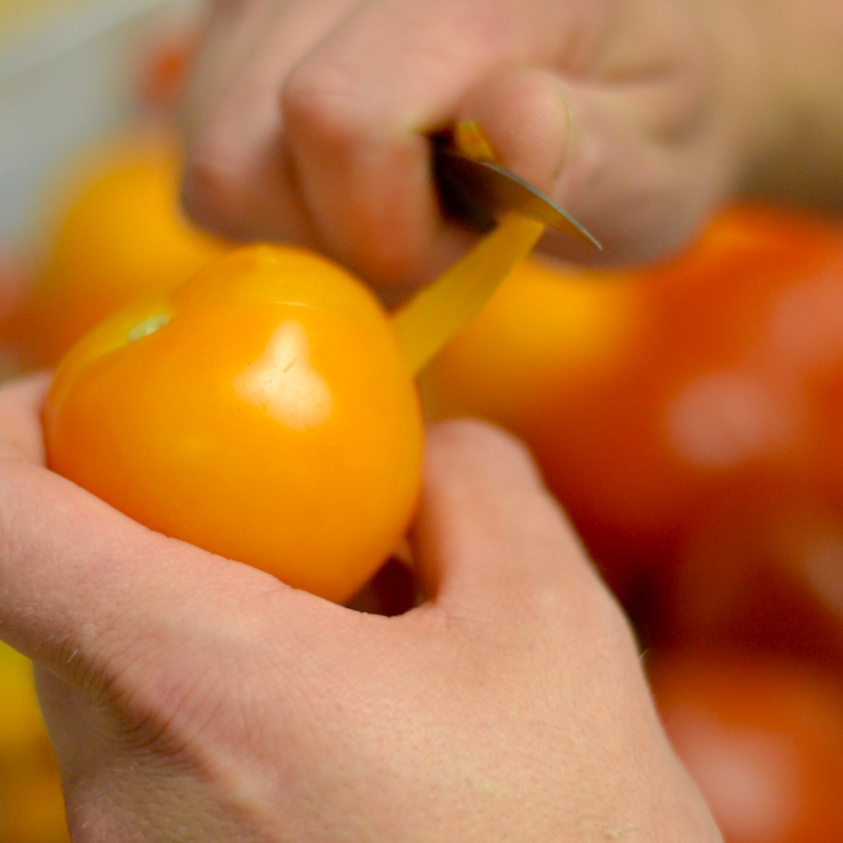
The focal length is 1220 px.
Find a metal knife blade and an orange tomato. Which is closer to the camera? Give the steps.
Metal knife blade: pixel (494, 195), depth: about 21.6 cm
Orange tomato: pixel (249, 418), depth: about 18.7 cm
Depths: 18.7 < 21.6
Closer to the camera: orange tomato
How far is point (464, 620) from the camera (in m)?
0.190
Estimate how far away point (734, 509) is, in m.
0.315
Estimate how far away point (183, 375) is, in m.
0.189
